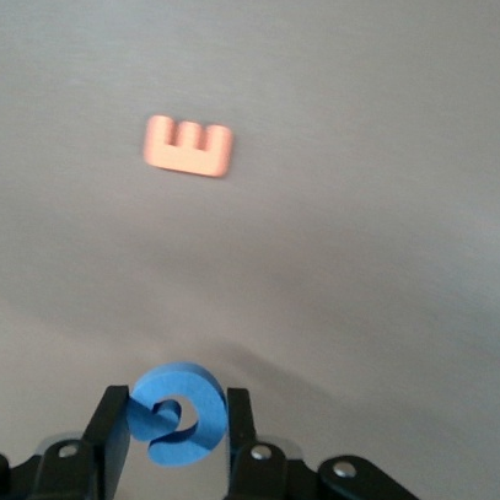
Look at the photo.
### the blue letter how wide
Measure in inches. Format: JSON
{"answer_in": 1.2}

